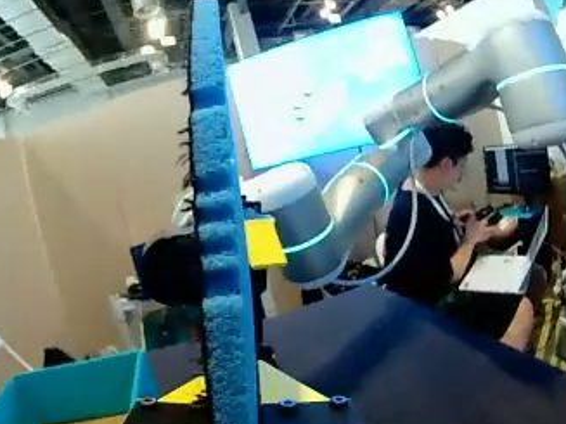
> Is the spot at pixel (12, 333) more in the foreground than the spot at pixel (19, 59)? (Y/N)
Y
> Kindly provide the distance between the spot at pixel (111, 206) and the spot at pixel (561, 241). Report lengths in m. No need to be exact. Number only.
3.3
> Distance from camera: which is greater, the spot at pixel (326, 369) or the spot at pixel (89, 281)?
spot at pixel (89, 281)
